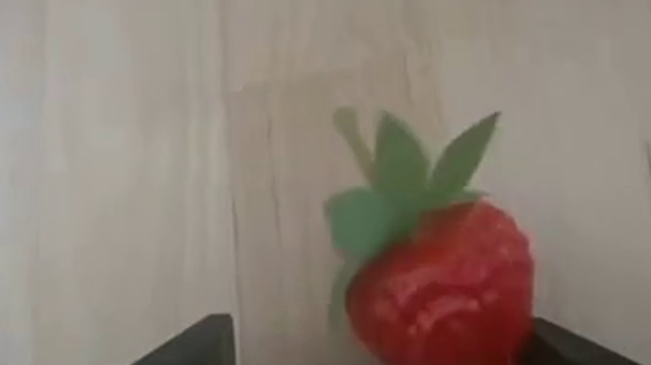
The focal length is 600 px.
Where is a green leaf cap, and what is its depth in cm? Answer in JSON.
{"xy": [371, 212], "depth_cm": 11.4}
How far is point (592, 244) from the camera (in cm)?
10.4
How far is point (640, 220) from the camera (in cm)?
10.4
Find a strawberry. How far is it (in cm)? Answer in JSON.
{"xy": [432, 292], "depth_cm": 9.7}
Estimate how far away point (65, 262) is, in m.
0.126
